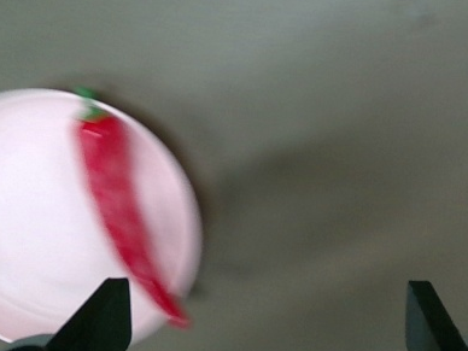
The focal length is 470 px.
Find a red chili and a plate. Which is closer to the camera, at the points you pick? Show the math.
Red chili: at (101, 134), depth ≈ 31.2 cm
Plate: at (13, 249), depth ≈ 35.5 cm
Comparison: 31.2 < 35.5
Closer: red chili
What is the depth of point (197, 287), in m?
0.37
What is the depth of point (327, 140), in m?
0.35
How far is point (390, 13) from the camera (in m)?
0.33
